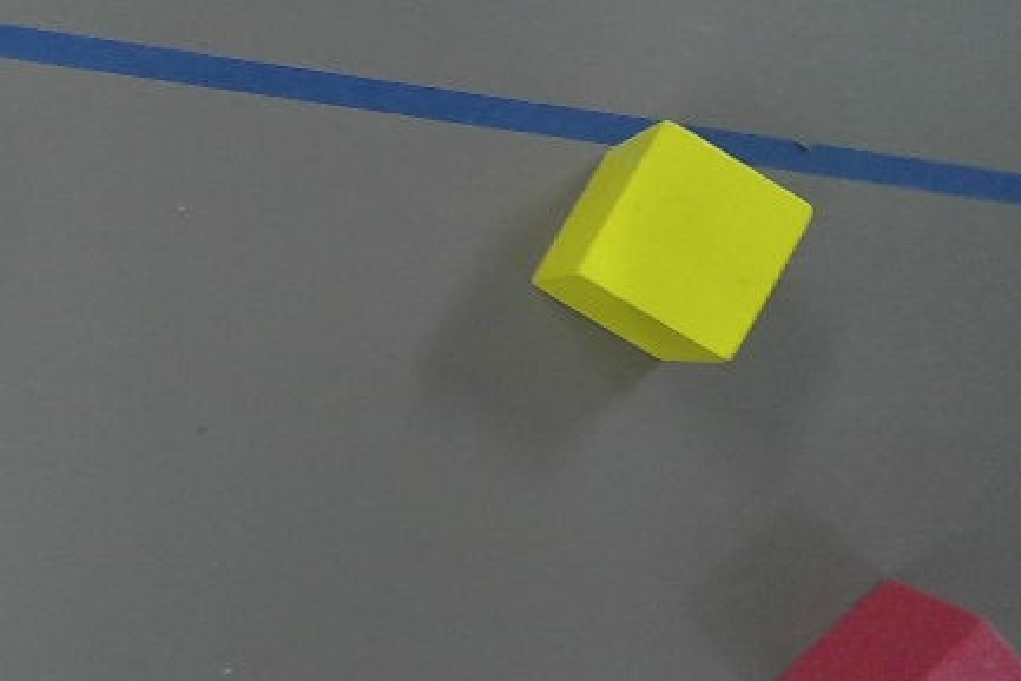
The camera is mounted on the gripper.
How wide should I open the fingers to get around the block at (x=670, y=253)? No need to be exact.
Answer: 6cm
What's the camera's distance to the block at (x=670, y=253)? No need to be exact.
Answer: 29cm
